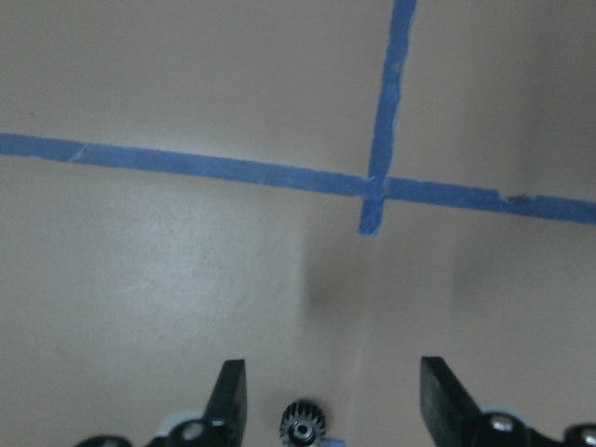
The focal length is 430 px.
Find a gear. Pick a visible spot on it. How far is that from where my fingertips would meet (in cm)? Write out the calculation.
Where the fingertips would meet: pixel (331, 379), depth: about 16.0 cm
Gear: pixel (303, 419), depth: about 20.6 cm
Ahead = object depth - fingertip depth = 20.6 - 16.0 = 4.6 cm
Right of the fingertips: about -1.0 cm
Down from the fingertips: about 3.6 cm
Straight-line distance = sqrt(ahead^2 + right^2 + down^2) = sqrt(4.6^2 + (-1.0)^2 + 3.6^2) = 5.9 cm
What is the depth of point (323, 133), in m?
0.20
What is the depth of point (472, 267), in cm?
19.9
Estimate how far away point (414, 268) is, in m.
0.20
